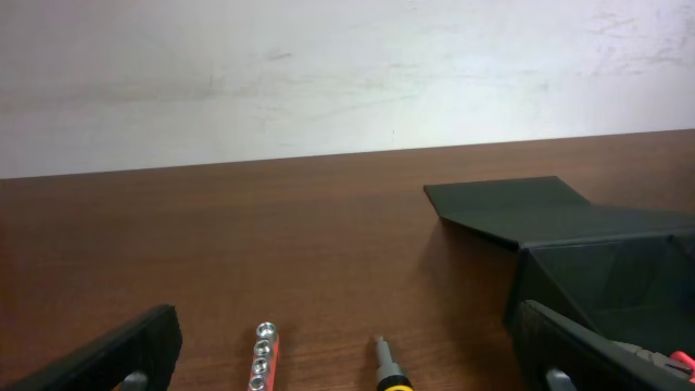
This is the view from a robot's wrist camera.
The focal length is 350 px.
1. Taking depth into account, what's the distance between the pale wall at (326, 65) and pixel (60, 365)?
Taking depth into account, the pale wall at (326, 65) and pixel (60, 365) are 22.0 inches apart.
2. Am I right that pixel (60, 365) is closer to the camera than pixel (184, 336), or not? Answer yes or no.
yes
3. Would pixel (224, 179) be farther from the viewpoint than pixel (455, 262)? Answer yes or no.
yes
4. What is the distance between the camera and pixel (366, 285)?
Judging by eye, pixel (366, 285) is 13.7 inches from the camera.
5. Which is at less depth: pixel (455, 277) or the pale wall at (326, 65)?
Of pixel (455, 277) and the pale wall at (326, 65), the one in front from the camera's view is pixel (455, 277).
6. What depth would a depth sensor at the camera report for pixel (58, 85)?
The estimated depth of pixel (58, 85) from the camera is 20.7 inches.
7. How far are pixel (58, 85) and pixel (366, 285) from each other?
Pixel (58, 85) and pixel (366, 285) are 21.8 inches apart.
